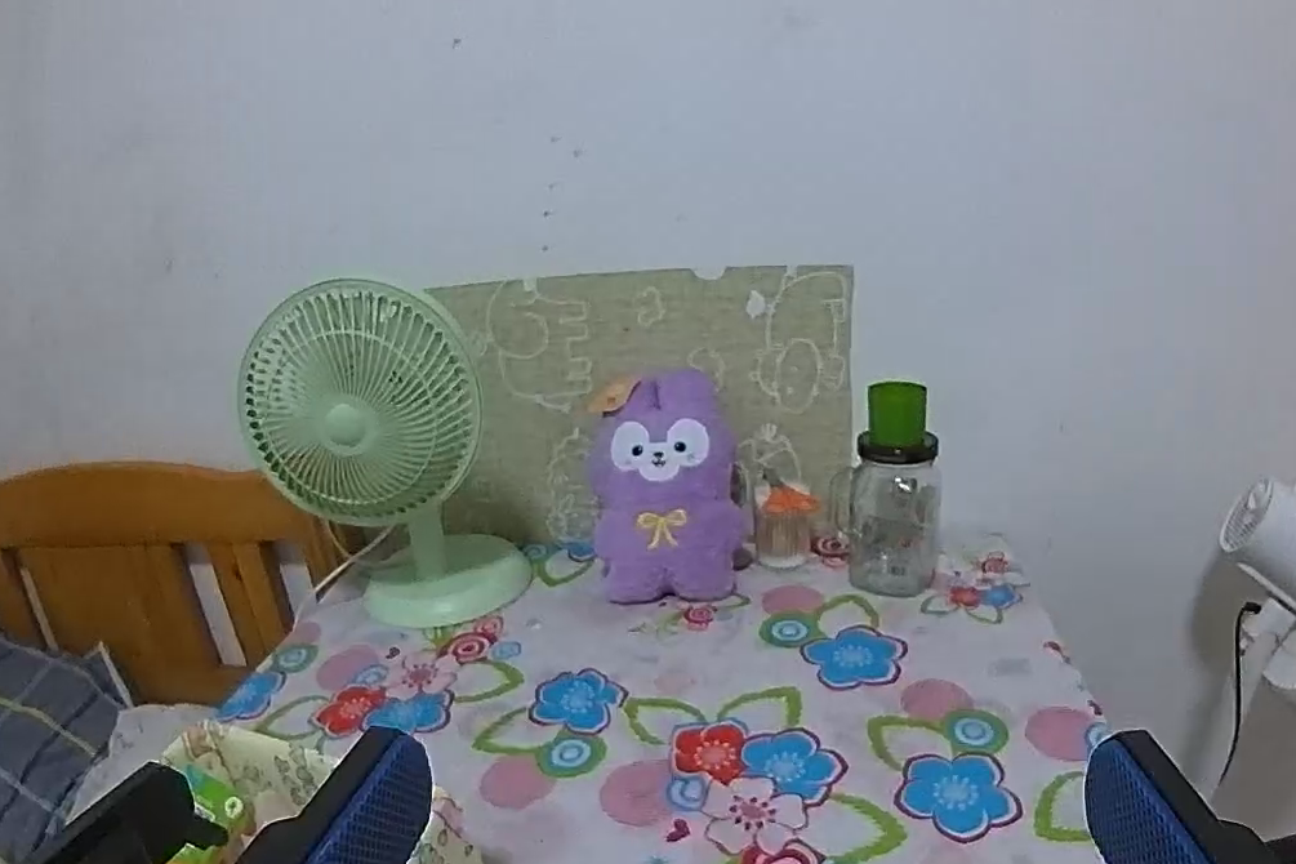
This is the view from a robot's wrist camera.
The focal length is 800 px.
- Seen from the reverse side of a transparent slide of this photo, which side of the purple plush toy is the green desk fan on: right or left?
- Right.
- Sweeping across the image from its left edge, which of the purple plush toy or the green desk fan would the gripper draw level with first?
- The green desk fan.
